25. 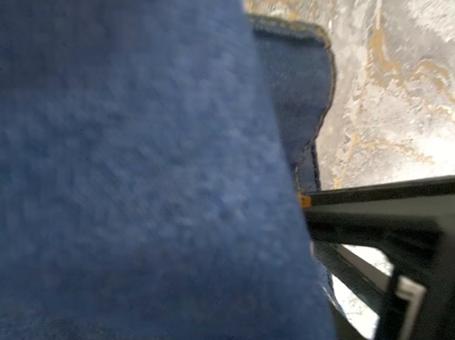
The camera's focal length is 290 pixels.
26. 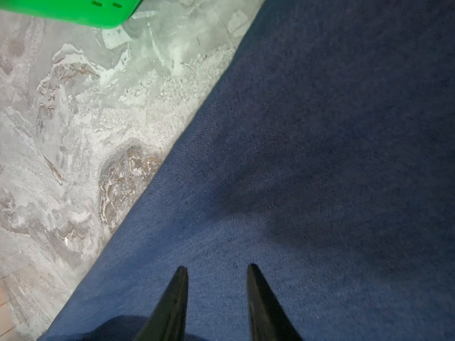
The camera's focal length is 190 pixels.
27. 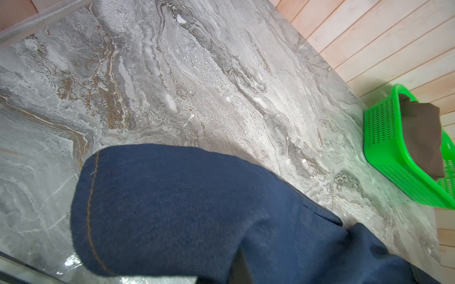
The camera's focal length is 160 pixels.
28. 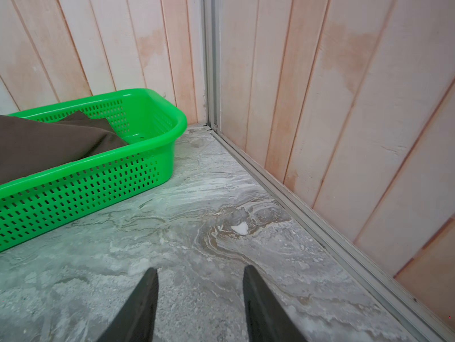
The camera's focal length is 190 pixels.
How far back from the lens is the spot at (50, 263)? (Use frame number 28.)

201 mm.

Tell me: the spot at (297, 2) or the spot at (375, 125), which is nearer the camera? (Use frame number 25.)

The spot at (297, 2).

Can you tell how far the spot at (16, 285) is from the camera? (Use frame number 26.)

403 mm.

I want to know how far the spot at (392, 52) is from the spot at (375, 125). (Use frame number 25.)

40 mm.

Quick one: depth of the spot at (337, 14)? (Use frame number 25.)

156 mm.

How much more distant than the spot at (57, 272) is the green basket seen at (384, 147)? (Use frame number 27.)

251 mm.

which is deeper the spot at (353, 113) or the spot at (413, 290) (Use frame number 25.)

The spot at (353, 113).

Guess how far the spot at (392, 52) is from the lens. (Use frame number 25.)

170 mm.

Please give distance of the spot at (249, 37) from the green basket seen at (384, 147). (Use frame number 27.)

444 mm.

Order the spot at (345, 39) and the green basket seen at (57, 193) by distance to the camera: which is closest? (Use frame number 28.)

The green basket seen at (57, 193).

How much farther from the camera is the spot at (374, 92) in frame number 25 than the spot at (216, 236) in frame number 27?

89 mm.

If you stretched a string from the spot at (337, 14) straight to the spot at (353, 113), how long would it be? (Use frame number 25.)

49 mm.

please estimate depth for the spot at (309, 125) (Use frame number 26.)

100 mm.

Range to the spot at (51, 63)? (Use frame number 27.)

216 mm.

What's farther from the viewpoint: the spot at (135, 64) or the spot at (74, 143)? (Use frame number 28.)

The spot at (135, 64).

